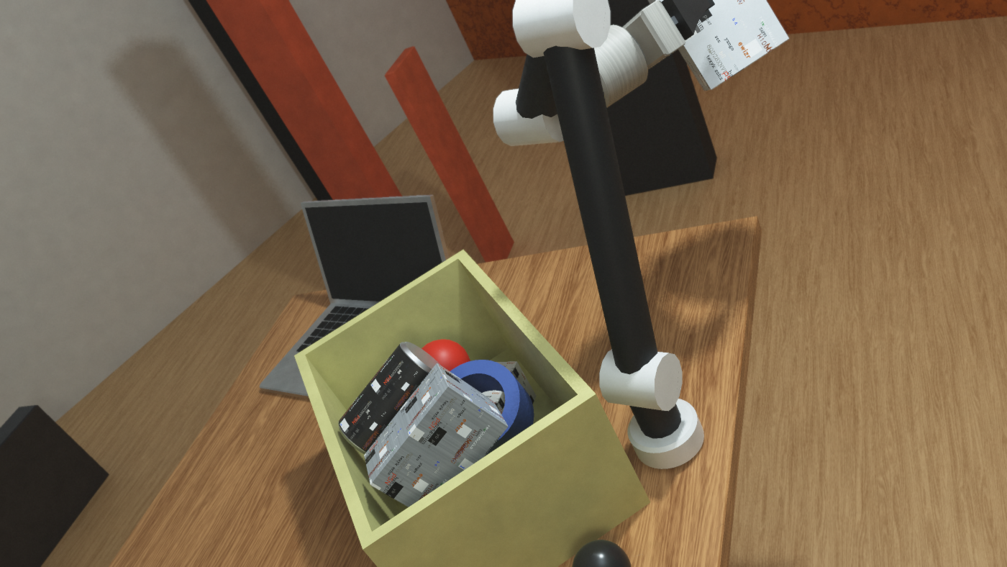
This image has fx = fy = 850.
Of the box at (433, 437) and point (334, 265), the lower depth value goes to the box at (433, 437).
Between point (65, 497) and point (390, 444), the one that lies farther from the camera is point (65, 497).
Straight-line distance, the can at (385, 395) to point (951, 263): 6 ft.
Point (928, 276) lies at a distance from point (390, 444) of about 6 ft.
